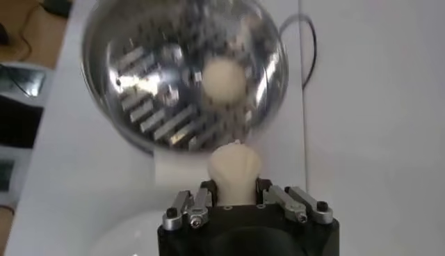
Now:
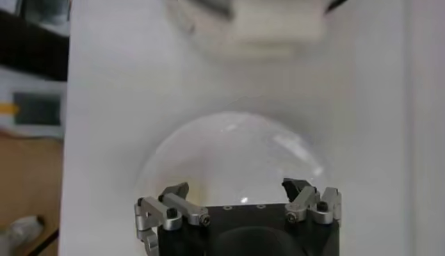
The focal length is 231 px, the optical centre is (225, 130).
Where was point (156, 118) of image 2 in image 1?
[98, 211]
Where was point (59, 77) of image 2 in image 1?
[15, 144]
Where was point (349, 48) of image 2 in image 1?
[262, 155]
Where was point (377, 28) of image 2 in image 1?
[283, 140]
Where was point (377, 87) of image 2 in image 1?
[283, 186]
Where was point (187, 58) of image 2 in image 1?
[132, 161]
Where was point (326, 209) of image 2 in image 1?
on the gripper
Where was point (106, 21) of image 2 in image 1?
[67, 128]
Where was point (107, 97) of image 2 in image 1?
[57, 192]
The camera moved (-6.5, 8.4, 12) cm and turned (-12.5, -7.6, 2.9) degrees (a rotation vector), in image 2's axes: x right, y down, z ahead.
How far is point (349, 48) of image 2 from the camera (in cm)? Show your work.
Match in image 1: (262, 155)
Lens distortion: small
Corrected for the turn = (262, 155) rotated by (12.5, 7.6, -2.9) degrees = (294, 102)
Parallax in x = 294 − 349 = -55 px
Pixels from centre = 294 − 225 = 69 px
Depth = (focal length × move right − pixels from centre × move ahead) / parallax = (231 × (-6.5) − 69 × 12) / (-55) = (-1501.5 − 828) / (-55) = -2329.5 / (-55) = 42.4 cm
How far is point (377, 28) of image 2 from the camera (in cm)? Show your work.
Match in image 1: (283, 140)
Lens distortion: small
Corrected for the turn = (283, 140) rotated by (12.5, 7.6, -2.9) degrees = (317, 84)
Parallax in x = 317 − 377 = -60 px
Pixels from centre = 317 − 225 = 92 px
Depth = (focal length × move right − pixels from centre × move ahead) / parallax = (231 × (-6.5) − 92 × 12) / (-60) = (-1501.5 − 1104) / (-60) = -2605.5 / (-60) = 43.4 cm
